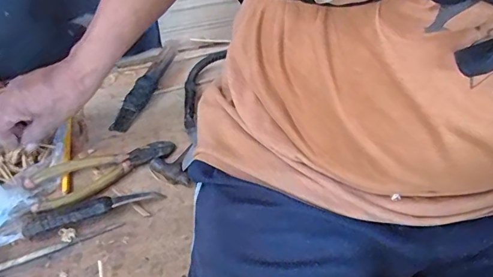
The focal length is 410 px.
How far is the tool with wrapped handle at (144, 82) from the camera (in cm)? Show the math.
Edge pixels: (176, 40), (114, 131)
Actual size: about 15.5 cm
Size in the image = sqrt((176 - 114)^2 + (131 - 40)^2) = 110 px
Distance from the camera = focal length * actual size / size in the image = 410 * 15.5 / 110 = 57.8 cm
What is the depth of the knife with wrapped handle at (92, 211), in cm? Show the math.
Edge pixels: (21, 232), (159, 192)
Actual size: about 15.7 cm
Size in the image = sqrt((159 - 21)^2 + (232 - 192)^2) = 144 px
Distance from the camera = focal length * actual size / size in the image = 410 * 15.7 / 144 = 44.7 cm
